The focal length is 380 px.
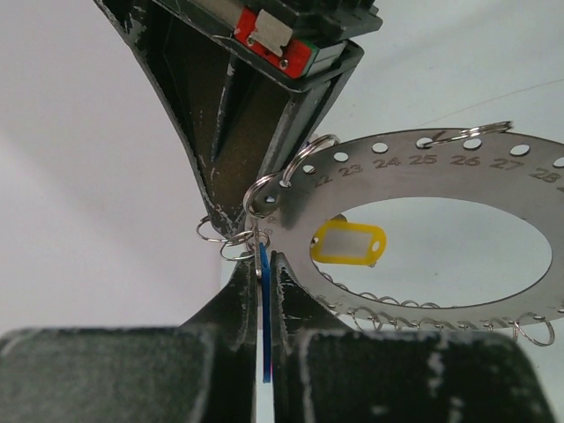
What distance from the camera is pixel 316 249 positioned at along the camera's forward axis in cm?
16.6

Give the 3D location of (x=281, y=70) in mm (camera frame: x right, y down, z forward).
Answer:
(0, -34, 93)

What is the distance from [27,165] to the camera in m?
0.57

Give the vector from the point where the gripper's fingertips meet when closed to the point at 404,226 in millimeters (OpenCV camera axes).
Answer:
(136, -3, 258)

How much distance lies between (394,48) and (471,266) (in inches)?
10.18

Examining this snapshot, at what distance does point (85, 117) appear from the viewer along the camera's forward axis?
625 mm

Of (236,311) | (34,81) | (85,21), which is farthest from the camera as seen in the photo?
(85,21)

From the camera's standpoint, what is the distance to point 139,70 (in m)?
0.68

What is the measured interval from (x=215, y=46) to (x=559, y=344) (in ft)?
1.06

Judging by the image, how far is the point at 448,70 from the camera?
0.38 metres

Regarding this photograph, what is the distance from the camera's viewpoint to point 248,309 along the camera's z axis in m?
0.09

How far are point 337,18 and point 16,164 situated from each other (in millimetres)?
628

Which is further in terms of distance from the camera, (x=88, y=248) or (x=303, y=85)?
(x=88, y=248)

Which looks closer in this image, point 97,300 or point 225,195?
point 225,195

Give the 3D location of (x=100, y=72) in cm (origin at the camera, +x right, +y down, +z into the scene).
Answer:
(-31.3, -23.9, 64.3)

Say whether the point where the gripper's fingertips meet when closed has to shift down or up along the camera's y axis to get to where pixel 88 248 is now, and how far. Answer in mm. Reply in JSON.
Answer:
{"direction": "down", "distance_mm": 43}

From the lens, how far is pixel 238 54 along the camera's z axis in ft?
0.31

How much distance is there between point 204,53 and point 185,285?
2.100 feet

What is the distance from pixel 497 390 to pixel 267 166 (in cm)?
10.6

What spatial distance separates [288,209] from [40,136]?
0.59 meters

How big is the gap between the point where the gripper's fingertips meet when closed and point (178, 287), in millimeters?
597

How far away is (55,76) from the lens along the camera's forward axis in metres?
0.60

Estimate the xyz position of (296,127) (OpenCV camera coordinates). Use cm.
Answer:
(0.4, -2.6, 11.9)

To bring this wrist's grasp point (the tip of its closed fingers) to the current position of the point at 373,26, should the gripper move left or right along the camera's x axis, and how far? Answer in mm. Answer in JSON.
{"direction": "right", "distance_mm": 33}

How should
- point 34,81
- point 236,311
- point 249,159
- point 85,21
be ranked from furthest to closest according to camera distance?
point 85,21
point 34,81
point 249,159
point 236,311

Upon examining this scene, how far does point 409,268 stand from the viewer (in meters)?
0.40
